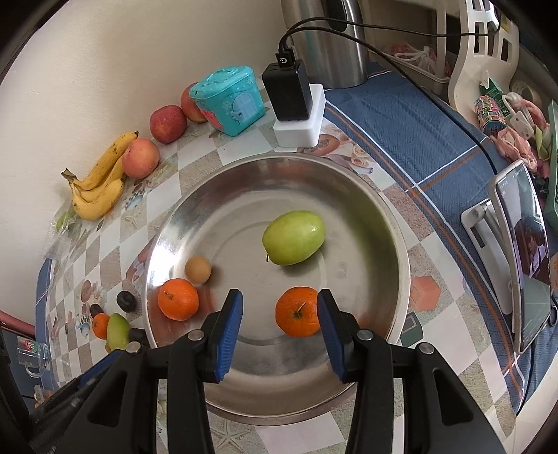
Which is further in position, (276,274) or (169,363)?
(276,274)

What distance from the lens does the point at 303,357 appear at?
0.150 m

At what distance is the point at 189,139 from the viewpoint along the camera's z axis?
31.9 centimetres

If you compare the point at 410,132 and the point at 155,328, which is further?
the point at 410,132

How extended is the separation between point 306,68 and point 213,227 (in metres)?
0.309

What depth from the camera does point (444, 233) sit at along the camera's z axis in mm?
152

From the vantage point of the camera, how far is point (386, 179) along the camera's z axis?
0.188 m

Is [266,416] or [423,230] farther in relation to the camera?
[423,230]

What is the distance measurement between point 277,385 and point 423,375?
4.86 inches

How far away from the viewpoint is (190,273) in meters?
0.188

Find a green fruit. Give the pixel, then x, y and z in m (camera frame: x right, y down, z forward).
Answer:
(294,238), at (0.012, -0.002, 0.155)

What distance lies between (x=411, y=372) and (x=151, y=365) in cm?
10.1

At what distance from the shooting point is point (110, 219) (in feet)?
0.986

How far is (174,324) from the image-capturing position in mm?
180

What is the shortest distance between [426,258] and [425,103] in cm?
25.7

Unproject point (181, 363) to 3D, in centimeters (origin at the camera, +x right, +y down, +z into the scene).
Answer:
(-3.3, 4.3, 6.0)

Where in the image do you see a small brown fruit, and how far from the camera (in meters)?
(198, 270), 0.187 meters

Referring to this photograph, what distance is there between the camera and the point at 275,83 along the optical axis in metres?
0.171

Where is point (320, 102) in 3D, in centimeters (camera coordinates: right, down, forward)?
(5.5, -17.8, 23.2)
